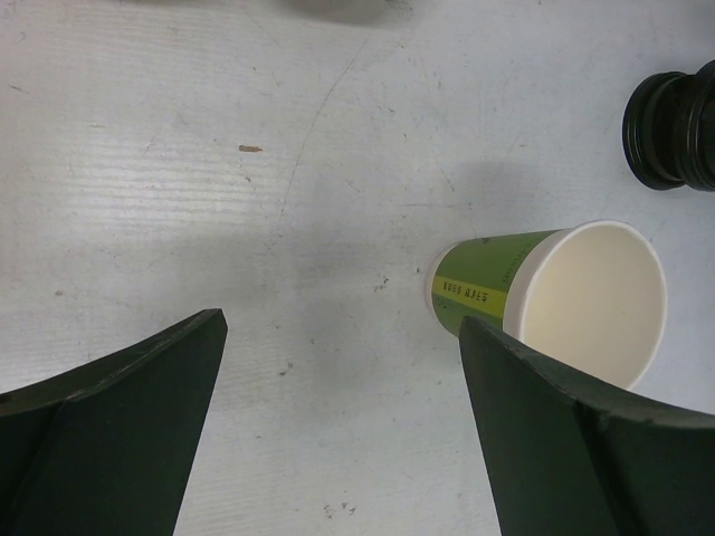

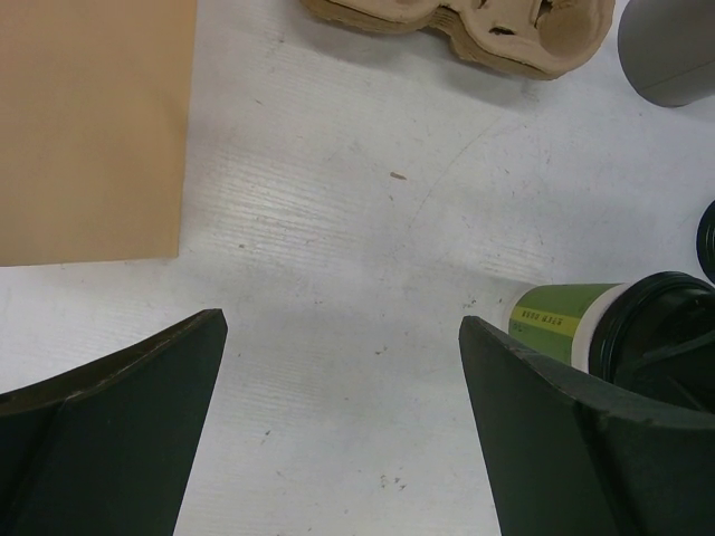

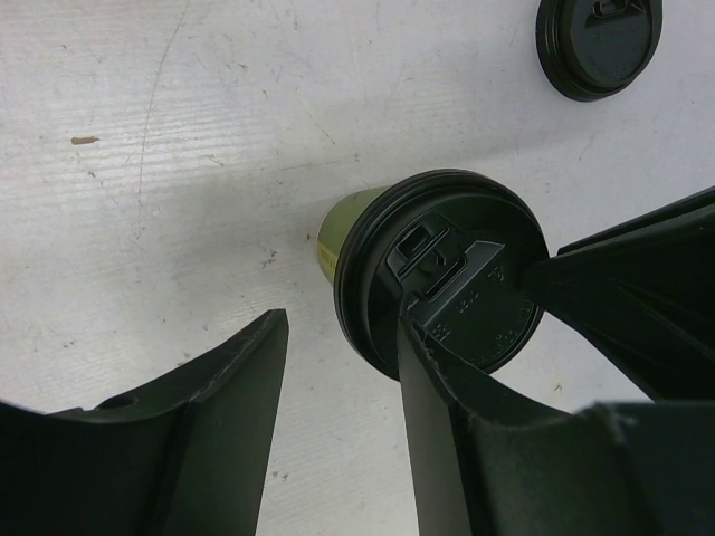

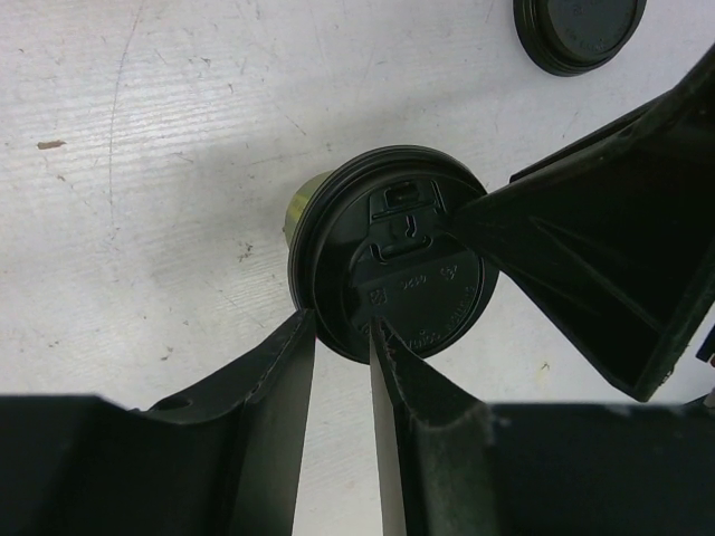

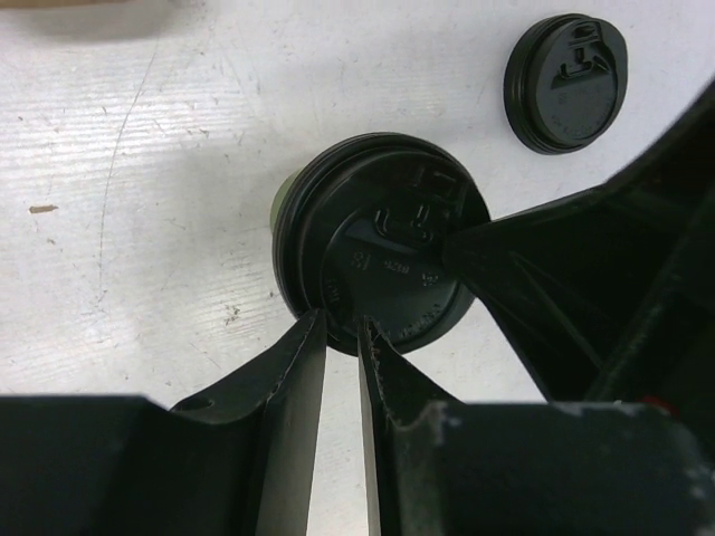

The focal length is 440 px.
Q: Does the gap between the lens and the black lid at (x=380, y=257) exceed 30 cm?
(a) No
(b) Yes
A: (a)
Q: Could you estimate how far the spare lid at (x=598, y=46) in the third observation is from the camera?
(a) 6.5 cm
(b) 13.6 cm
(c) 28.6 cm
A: (c)
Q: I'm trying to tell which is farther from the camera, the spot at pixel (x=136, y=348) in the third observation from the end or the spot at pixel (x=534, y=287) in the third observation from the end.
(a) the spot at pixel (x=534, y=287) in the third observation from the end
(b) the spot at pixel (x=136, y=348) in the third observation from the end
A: (b)
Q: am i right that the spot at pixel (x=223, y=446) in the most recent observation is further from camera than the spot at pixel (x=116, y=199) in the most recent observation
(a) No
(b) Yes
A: (a)
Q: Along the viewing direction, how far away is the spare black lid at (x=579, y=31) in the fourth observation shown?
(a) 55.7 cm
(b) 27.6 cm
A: (b)
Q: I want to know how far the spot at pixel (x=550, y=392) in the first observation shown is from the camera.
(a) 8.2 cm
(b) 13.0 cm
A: (a)
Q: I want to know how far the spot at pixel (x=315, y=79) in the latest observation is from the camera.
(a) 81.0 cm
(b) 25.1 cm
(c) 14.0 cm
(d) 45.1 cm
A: (b)
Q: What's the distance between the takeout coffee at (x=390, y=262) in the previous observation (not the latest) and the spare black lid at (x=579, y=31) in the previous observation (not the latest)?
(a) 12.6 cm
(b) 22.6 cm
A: (b)
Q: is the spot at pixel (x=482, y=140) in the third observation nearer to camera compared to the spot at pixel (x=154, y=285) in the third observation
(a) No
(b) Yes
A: (a)
